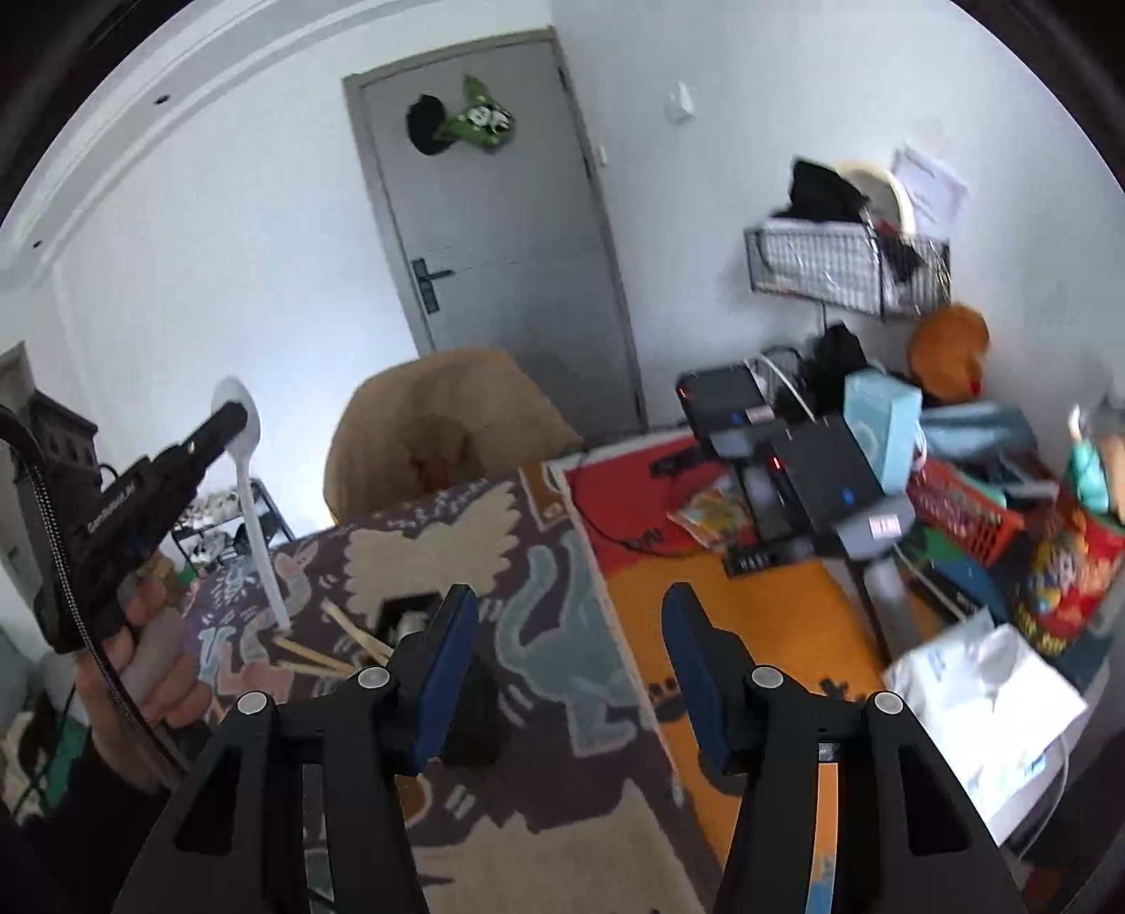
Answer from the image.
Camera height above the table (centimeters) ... 29.4
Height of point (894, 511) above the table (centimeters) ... 10.2
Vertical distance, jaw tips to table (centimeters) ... 19.6
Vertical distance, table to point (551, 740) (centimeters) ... 0.0
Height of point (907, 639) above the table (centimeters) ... 4.0
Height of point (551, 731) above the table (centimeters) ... 0.0
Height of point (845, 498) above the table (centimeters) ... 10.1
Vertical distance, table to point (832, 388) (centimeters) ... 10.8
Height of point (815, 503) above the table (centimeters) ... 10.4
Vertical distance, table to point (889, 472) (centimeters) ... 7.1
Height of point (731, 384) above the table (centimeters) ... 12.3
